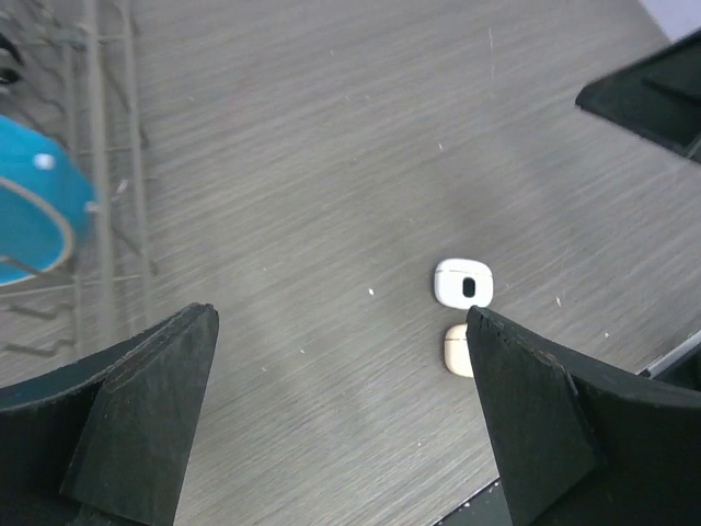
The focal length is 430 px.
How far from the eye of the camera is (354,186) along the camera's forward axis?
0.413 meters

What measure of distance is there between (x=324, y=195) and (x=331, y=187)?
0.41 inches

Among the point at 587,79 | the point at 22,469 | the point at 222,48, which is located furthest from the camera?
the point at 587,79

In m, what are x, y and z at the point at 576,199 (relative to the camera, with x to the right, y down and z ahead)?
(0.238, -0.069, 0.452)

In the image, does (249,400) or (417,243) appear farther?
(417,243)

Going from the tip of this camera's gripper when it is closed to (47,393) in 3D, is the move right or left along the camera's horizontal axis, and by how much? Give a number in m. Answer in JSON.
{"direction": "left", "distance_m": 0.051}

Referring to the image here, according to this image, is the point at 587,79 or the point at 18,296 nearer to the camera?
the point at 18,296

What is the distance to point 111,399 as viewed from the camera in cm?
8.4

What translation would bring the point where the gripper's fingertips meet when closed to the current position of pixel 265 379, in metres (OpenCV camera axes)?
(-0.067, 0.075, 0.201)

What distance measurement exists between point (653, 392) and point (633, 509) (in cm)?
2.0

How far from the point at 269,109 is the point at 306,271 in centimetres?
16.8

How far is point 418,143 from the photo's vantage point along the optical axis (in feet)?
1.440

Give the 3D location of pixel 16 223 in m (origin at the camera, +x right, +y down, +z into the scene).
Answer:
(-0.179, -0.023, 0.228)

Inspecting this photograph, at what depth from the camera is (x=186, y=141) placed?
0.397 metres

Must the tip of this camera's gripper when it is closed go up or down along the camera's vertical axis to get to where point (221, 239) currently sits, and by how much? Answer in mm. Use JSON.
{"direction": "up", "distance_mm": 41}

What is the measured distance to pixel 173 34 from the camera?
1.402 ft

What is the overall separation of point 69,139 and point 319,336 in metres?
0.280

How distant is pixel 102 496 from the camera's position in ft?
0.267

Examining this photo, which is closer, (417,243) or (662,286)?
(417,243)

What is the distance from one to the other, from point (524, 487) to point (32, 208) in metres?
0.250

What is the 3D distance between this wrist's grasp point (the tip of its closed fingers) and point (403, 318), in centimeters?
24.2

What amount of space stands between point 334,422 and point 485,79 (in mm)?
394

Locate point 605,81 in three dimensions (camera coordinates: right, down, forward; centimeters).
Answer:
(13.5, -9.8, 22.7)

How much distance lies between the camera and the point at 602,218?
1.479ft

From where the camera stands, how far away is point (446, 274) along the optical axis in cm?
37.9

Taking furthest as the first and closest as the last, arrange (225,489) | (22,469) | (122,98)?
(122,98), (225,489), (22,469)

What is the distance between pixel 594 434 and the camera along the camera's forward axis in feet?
0.241
